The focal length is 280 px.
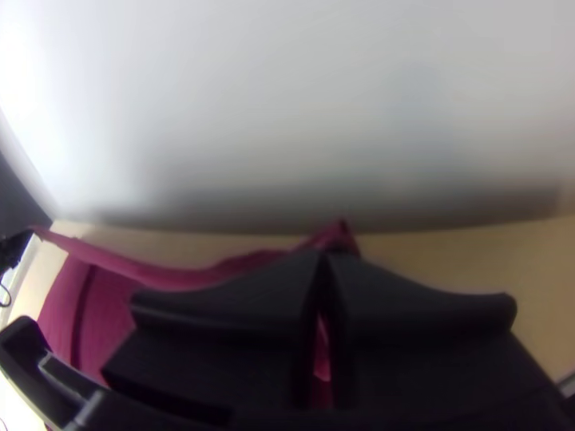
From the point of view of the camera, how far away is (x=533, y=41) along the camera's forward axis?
161 millimetres

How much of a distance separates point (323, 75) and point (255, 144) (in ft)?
0.49

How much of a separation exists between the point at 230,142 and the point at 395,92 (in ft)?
0.80

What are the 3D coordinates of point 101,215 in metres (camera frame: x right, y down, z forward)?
(-0.567, 0.020, 0.695)

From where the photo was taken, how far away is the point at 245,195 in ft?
1.59

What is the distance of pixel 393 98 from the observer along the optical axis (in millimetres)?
281

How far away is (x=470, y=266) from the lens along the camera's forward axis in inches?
8.81

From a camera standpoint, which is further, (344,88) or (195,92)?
(195,92)

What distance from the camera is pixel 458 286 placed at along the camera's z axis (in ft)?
0.71

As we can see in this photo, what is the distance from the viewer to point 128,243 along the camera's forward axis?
41.2cm

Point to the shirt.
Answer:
(172, 276)

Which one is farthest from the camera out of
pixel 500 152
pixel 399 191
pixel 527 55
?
pixel 399 191

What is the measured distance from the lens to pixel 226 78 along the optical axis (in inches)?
12.22

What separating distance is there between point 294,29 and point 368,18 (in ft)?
0.26

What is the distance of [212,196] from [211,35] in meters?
0.30

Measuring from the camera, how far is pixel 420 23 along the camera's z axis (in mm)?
202

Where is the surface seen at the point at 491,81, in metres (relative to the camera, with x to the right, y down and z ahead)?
(0.231, -0.151, 0.222)
